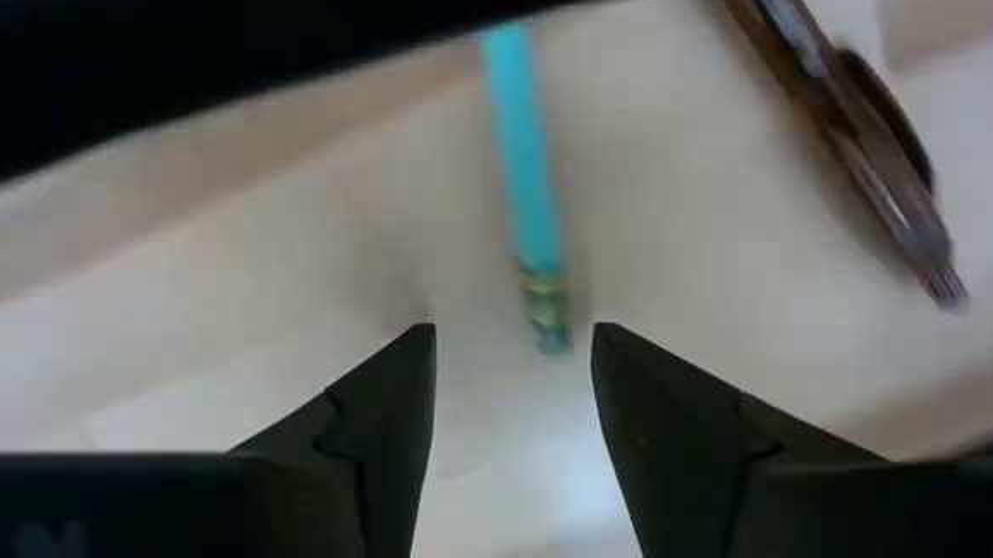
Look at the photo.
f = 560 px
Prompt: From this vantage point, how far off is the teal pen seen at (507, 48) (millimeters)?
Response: 94 mm

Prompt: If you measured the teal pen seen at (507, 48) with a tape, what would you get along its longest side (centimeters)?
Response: 6.5 cm

